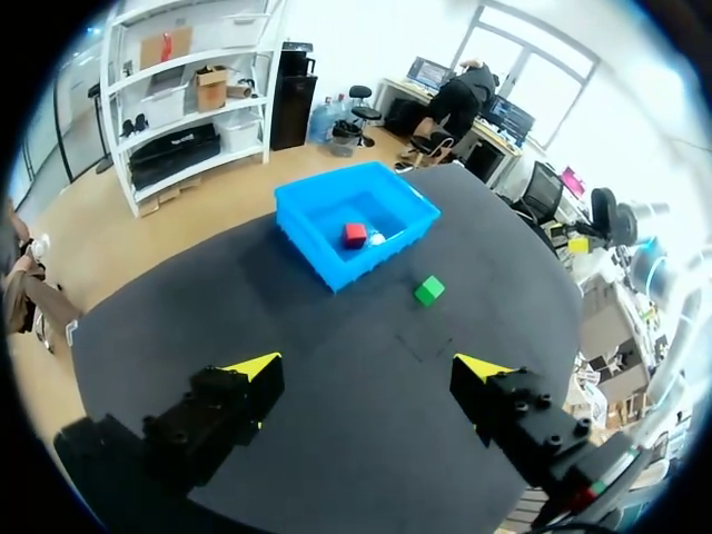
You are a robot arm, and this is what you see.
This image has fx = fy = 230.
Camera distance of the surface at (386, 456) (cm)? Number only. Answer: 20.9
What's farther from the viewpoint: the surface at (357, 261) or the surface at (455, 111)? Answer: surface at (455, 111)
Which is closer to where the photo was taken from, the surface at (266, 233) or the surface at (256, 132)? Answer: surface at (266, 233)
Distance from the surface at (166, 263) to the surface at (386, 456) (cm)? Number only. Answer: 40.2
Along the viewing direction, how far away is the surface at (166, 263) (cm)? Number only. Answer: 25.9
Where along the depth axis is the surface at (474, 229), counting from the camera (cm)? Number only. Answer: 52.4
